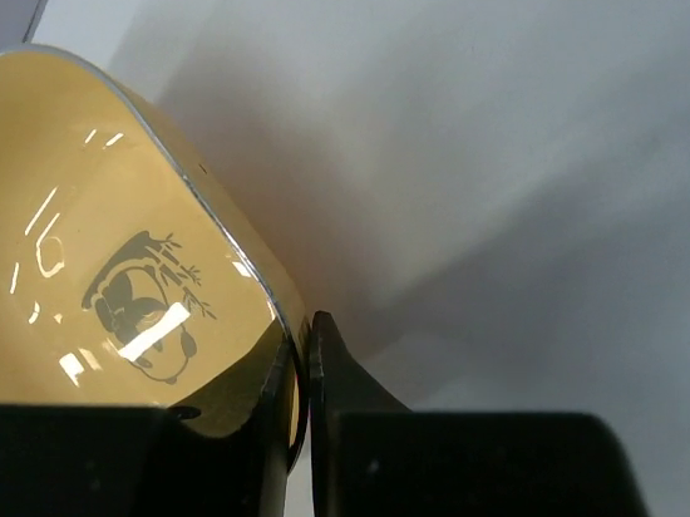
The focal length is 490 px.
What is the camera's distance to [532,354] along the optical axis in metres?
0.129

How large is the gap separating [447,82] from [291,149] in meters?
0.056

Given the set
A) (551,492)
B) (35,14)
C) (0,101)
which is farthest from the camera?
(35,14)

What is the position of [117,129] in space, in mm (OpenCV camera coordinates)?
(-76, -43, 161)

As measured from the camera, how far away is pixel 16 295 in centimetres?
18.8

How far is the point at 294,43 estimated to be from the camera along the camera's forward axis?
15.6cm

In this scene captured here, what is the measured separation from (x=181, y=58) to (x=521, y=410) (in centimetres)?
16.9

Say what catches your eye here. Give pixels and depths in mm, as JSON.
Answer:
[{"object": "yellow plate", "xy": [89, 250], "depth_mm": 176}]

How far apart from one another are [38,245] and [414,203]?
145mm

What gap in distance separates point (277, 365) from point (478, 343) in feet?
0.205

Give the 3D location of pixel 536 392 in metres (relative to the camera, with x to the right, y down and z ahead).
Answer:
(0.050, 0.035, 0.130)

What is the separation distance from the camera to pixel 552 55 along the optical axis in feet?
0.384

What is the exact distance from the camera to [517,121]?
4.85 inches

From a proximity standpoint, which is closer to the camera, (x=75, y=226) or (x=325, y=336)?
(x=325, y=336)

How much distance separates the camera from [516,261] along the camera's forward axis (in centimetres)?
12.8

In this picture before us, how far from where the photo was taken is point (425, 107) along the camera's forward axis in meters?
0.135

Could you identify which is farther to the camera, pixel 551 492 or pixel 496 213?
pixel 496 213

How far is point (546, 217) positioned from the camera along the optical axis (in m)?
0.123
